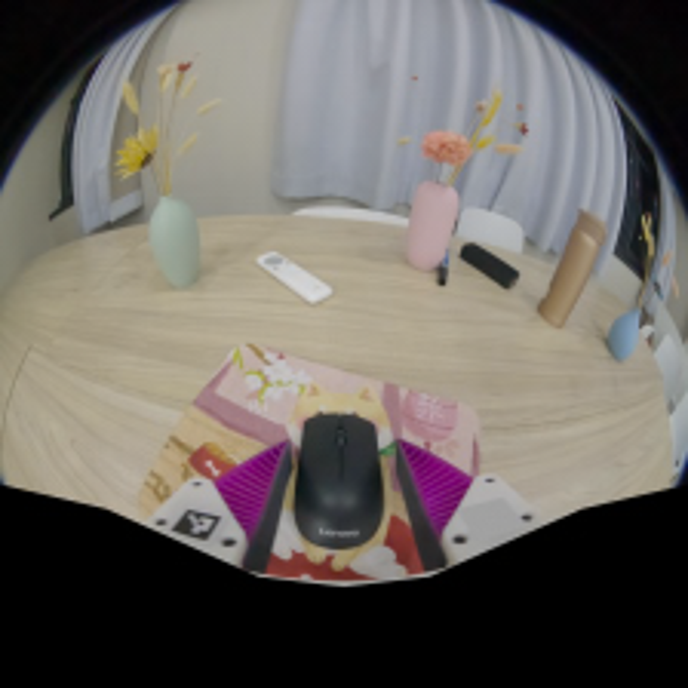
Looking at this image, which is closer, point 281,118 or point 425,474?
point 425,474

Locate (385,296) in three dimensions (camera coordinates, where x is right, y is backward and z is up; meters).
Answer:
(0.055, -0.357, 0.063)

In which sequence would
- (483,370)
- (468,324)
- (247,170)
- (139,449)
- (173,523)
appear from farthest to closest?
1. (247,170)
2. (468,324)
3. (483,370)
4. (139,449)
5. (173,523)

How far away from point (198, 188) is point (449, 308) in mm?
1049

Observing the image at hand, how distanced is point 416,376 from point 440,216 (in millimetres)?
241

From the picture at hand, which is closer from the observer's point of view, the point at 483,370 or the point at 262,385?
the point at 262,385

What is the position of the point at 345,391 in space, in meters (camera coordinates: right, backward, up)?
(0.001, -0.241, -0.044)

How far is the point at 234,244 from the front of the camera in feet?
1.442

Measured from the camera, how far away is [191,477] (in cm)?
16.4

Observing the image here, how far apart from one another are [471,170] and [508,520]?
40.12 inches

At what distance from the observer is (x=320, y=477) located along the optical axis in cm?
15.1

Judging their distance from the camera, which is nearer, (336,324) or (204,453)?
(204,453)

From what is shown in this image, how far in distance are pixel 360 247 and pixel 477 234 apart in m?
0.711

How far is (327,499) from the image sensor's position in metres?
0.139

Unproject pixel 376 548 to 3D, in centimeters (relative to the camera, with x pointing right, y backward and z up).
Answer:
(2.2, -14.5, -14.3)

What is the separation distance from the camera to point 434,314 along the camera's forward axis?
34.0 centimetres

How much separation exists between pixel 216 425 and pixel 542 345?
0.428m

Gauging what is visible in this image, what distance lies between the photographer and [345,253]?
43.8cm

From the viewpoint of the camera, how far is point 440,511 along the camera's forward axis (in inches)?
3.31

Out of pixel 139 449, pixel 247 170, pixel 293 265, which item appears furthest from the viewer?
pixel 247 170

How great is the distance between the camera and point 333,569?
0.131 meters

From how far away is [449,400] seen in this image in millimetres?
241

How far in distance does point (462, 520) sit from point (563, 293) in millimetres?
427
